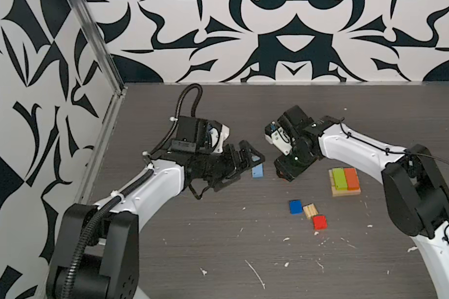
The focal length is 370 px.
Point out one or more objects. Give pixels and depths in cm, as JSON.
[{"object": "lime green wood block", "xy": [338, 173], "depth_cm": 99.2}, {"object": "dark blue wood cube", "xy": [296, 207], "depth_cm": 94.3}, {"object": "small natural wood cube", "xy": [310, 210], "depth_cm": 93.5}]
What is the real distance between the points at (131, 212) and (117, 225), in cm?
3.4
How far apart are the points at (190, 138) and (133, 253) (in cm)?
28.1
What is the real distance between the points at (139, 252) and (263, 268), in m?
0.43
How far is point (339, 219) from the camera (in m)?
0.93
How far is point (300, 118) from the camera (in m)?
0.84
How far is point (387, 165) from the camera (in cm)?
60.9
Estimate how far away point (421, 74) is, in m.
1.26
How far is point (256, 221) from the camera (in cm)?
93.3
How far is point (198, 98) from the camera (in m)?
0.82
